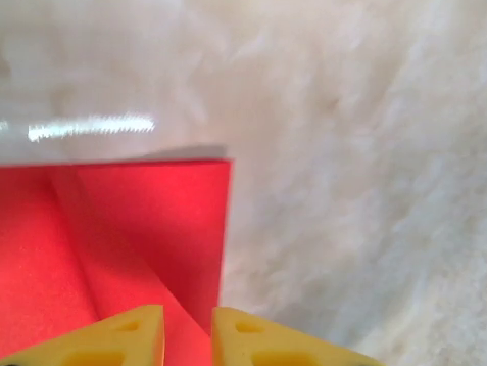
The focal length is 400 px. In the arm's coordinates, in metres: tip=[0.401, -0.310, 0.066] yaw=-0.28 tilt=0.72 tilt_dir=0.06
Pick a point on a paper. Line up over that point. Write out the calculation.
Paper: at (120, 225)
Where the gripper would land: (90, 255)
Offset right in the image ~ 0.011 m
Offset up in the image ~ 0.008 m
Image right, in the arm's axes = (cos(yaw), sin(yaw)) = (cos(-0.28), sin(-0.28)) = (0.961, -0.276)
Image up, in the arm's axes = (-sin(yaw), cos(yaw)) = (0.276, 0.961)
Move = offset right * image right + offset up * image up = 0.011 * (0.961, -0.276) + 0.008 * (0.276, 0.961) = (0.013, 0.005) m
Goal = tip + move = (0.401, -0.310) + (0.013, 0.005) = (0.414, -0.305) m
Length of the move = sqrt(0.013**2 + 0.005**2) = 0.014 m
Lined up to begin with (within 0.02 m)? 0.014 < 0.02, so yes
